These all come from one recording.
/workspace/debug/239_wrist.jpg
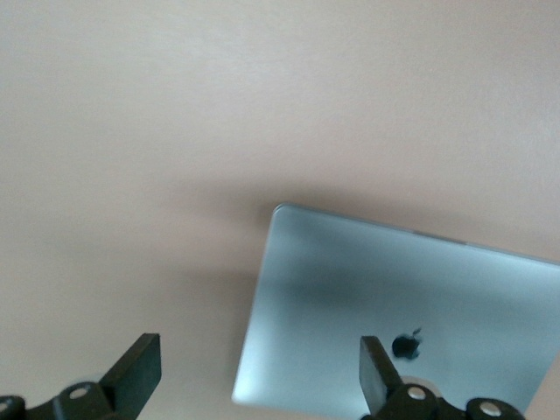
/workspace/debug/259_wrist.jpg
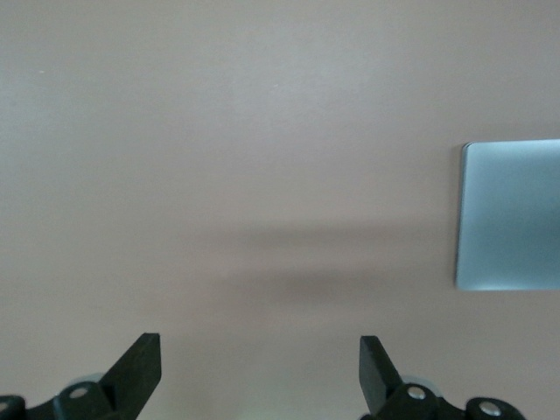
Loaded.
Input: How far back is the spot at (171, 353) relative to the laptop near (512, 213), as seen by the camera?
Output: 8 centimetres
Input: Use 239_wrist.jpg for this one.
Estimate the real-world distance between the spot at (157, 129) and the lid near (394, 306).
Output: 27 centimetres
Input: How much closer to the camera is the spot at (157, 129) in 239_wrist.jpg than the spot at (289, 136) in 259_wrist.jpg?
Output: 18 centimetres
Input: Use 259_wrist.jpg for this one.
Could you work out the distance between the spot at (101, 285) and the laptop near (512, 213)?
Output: 61 centimetres
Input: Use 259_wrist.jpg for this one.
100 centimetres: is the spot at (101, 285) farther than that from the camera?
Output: nope
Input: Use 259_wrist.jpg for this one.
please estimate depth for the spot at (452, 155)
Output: 46 centimetres
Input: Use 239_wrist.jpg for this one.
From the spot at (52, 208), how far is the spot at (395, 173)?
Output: 30 centimetres
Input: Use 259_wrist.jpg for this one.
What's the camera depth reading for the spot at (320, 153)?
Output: 47 centimetres
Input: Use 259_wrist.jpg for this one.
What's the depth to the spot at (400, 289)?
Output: 50 centimetres
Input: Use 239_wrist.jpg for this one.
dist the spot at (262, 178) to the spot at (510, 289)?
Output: 26 centimetres
